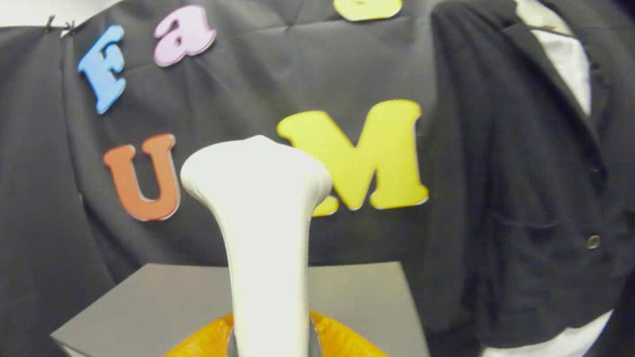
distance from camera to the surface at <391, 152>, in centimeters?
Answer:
69.7 centimeters
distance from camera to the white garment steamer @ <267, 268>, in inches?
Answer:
4.5 inches
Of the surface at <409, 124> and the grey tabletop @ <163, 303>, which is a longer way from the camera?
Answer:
the surface at <409, 124>
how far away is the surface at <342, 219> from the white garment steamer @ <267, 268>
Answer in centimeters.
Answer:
64.7 centimeters
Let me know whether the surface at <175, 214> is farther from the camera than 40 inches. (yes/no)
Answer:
no
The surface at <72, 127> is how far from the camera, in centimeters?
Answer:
73.2 centimeters
